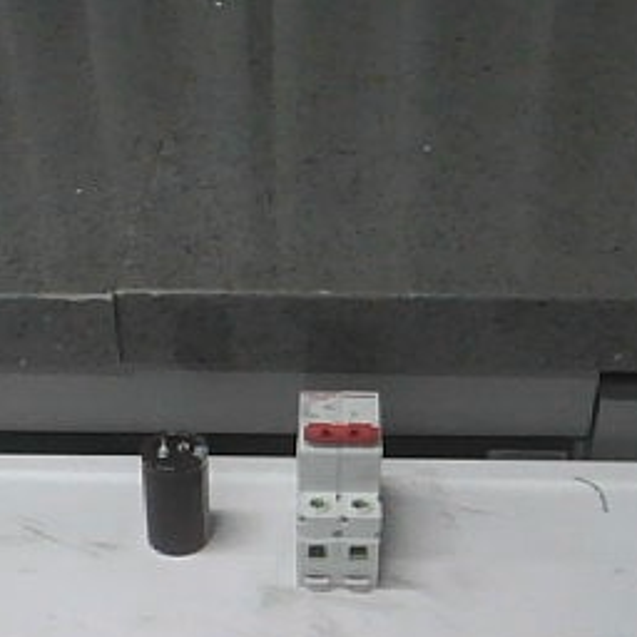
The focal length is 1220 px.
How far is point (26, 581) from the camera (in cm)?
54.4
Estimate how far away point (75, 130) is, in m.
0.707
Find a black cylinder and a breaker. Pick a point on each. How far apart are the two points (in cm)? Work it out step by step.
Black cylinder: at (172, 459), depth ≈ 52.8 cm
Breaker: at (339, 421), depth ≈ 51.0 cm
Offset in the image plane ≈ 7.2 cm
Depth offset = 52.8 - 51.0 = 1.8 cm
Straight-line distance = √(offset in the image plane² + depth offset²) = √(7.2² + 1.8²) = 7.4 cm
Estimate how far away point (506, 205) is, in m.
0.607
